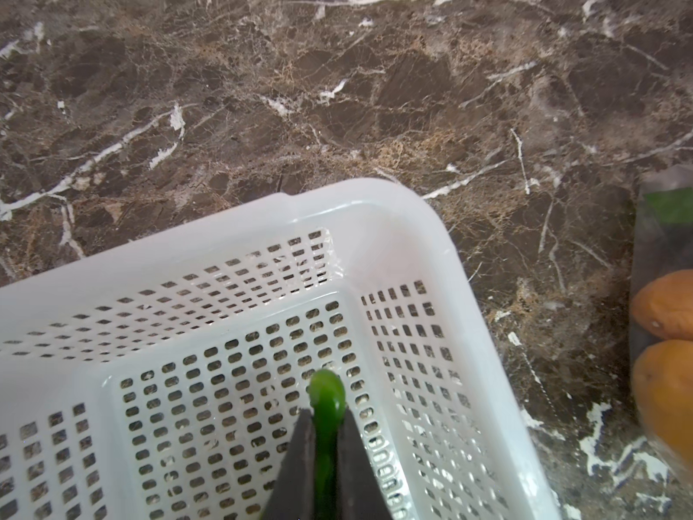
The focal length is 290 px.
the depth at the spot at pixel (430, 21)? Depth: 0.269 m.
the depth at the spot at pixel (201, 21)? Depth: 0.247 m.
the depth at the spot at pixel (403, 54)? Depth: 0.262 m.
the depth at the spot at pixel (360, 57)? Depth: 0.258 m.
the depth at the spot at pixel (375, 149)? Depth: 0.248 m.
